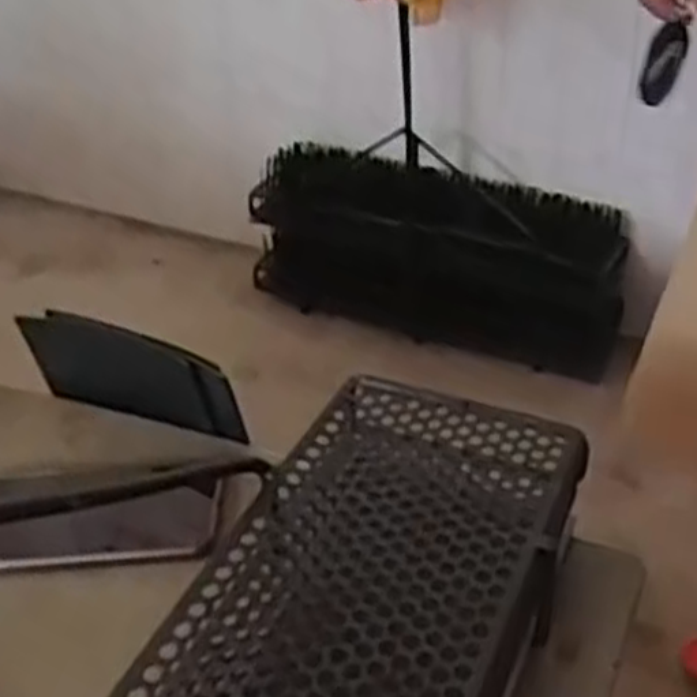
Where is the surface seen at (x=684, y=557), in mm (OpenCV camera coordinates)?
(431, 269, 1322)

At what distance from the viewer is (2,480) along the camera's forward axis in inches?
26.71

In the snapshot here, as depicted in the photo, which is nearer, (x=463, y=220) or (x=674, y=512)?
(x=674, y=512)

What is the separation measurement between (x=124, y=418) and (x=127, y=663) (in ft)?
0.67

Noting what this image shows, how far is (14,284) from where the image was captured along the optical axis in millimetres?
1979

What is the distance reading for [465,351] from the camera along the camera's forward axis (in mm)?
1771

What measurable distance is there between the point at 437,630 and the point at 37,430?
324 mm

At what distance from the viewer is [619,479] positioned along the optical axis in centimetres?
145.1

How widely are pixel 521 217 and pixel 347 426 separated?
1055mm

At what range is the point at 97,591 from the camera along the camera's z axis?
0.60m

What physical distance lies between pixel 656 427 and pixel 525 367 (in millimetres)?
876

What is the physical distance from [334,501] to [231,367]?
115.8 cm

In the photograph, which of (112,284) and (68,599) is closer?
(68,599)

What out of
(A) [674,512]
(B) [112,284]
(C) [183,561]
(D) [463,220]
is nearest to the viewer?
(C) [183,561]

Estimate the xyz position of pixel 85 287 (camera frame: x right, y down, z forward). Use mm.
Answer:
(-474, -112, 1935)

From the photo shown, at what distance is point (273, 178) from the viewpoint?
178.1 centimetres

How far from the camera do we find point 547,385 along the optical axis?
5.481ft

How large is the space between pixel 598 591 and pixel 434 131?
1.19 metres

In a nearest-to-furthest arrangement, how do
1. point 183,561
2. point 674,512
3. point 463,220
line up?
point 183,561 → point 674,512 → point 463,220

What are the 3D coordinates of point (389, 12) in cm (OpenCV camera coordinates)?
(7.0, -57.4, 177.4)

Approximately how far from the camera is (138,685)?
564 millimetres

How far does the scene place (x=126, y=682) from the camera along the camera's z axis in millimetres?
564
